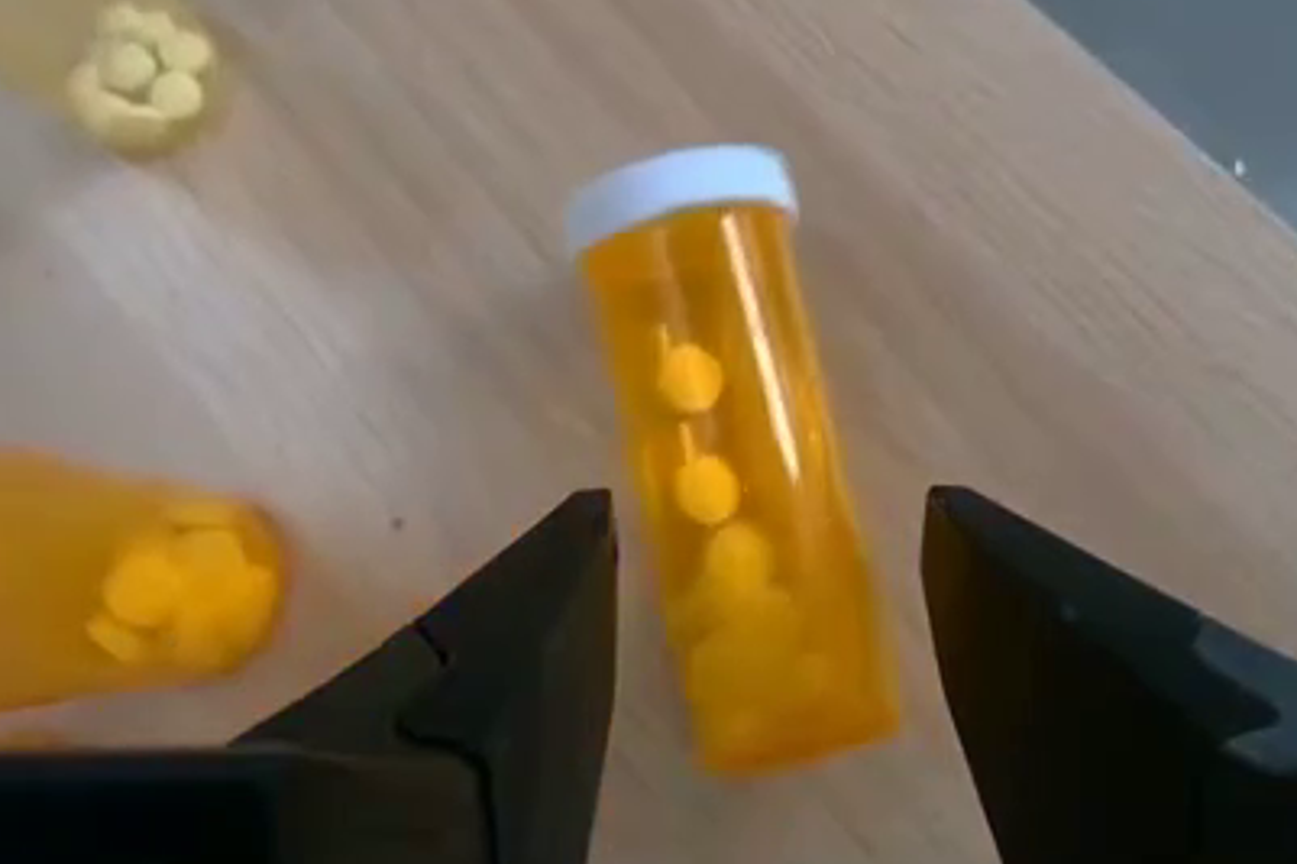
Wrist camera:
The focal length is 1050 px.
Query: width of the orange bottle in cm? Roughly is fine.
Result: 2
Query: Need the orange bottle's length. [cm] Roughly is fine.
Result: 6
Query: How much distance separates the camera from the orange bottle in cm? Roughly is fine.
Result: 11
